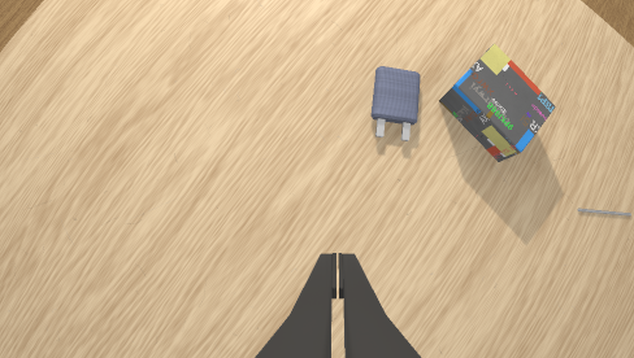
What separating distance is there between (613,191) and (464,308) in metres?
0.20

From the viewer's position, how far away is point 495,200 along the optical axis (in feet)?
1.13

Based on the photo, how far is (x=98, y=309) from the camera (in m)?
0.32

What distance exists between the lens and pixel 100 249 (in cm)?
32.4

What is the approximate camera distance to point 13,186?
327 millimetres

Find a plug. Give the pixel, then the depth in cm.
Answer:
(395,99), 33.9 cm

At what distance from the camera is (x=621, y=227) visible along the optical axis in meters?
0.35

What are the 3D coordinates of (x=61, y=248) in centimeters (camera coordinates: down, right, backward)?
(6.8, -22.6, -32.2)

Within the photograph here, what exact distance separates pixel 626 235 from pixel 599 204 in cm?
5.1

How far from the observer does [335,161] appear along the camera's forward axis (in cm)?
34.4

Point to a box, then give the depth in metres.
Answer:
(498, 104), 0.312 metres

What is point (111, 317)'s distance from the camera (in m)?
0.32

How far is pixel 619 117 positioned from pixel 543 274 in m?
0.19

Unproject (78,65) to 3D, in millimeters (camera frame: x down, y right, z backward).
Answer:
(-102, -231, -346)

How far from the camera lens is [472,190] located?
0.35 metres

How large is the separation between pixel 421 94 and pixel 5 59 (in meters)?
0.43
